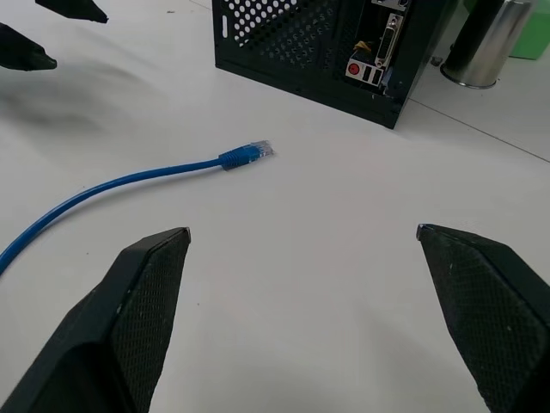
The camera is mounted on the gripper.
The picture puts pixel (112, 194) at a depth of 21.4 cm.
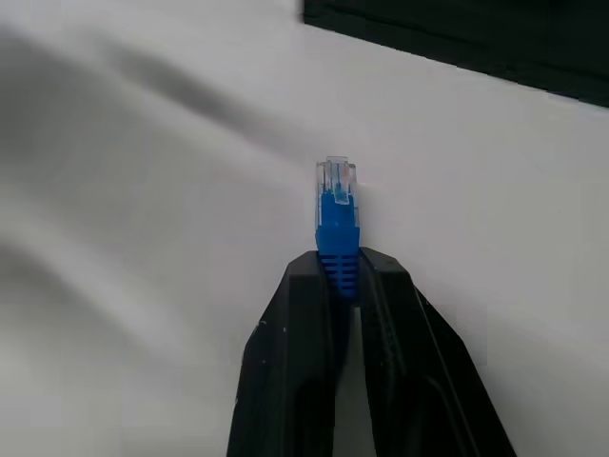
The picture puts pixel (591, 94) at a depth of 14.5 cm.
